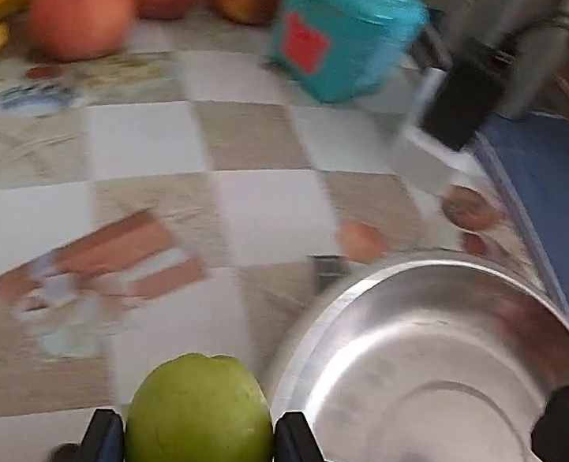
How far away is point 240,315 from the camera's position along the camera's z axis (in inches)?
9.00

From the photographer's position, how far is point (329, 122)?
331 mm

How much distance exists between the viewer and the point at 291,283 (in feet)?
0.811

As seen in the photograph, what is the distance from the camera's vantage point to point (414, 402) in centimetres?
23.1

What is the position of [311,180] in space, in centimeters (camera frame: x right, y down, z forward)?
(1.7, -3.1, 29.2)

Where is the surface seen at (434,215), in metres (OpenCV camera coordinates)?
(0.100, -0.012, 0.312)

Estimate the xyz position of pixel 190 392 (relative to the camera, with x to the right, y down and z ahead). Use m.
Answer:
(-0.021, 0.037, 0.104)

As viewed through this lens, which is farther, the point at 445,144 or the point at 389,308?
the point at 445,144

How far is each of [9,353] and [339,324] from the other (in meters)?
0.149

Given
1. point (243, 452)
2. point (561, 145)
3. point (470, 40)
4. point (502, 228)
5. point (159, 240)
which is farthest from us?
point (561, 145)

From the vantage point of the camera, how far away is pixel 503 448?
9.12 inches

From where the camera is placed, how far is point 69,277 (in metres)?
0.212

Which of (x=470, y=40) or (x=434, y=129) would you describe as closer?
(x=470, y=40)

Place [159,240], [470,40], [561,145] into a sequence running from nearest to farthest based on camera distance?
[159,240] → [470,40] → [561,145]

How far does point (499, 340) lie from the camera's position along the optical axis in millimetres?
262

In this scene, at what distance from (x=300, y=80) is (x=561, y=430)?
0.923 ft

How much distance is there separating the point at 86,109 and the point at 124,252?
0.352ft

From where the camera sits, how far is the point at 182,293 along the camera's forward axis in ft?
0.740

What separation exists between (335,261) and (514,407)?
137 mm

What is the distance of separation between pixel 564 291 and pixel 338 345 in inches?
8.24

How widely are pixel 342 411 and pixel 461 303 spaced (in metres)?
0.094

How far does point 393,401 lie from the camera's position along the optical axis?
0.227 meters

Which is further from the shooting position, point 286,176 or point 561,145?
point 561,145
